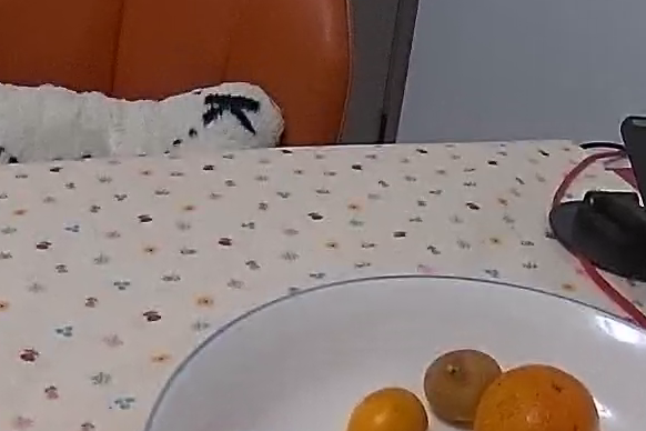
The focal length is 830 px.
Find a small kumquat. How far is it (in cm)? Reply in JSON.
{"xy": [386, 424], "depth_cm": 26.2}
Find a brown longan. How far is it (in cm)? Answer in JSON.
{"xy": [456, 389], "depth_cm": 27.8}
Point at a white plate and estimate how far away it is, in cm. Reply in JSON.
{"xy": [295, 378], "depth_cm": 27.8}
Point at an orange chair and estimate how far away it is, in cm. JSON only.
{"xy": [118, 0], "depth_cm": 74.0}
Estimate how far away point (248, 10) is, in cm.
70.7
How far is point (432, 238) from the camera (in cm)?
42.3
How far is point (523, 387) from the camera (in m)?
0.259
